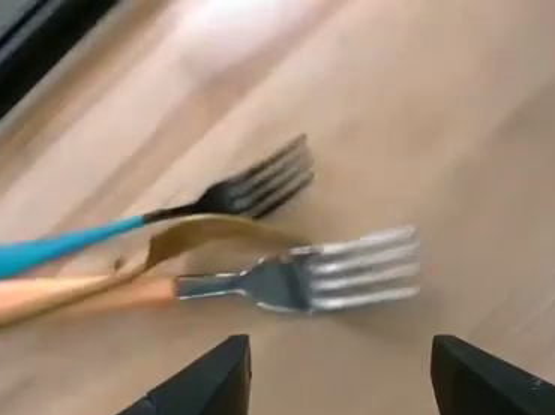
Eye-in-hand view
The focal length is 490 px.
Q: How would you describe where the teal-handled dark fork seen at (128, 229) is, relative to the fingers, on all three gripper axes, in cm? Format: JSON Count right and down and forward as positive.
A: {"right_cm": -8.6, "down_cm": -0.2, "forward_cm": 10.6}
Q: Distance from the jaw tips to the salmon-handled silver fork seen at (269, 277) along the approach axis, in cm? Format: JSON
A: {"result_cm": 8.0}
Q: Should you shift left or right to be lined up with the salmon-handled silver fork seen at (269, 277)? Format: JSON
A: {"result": "left"}
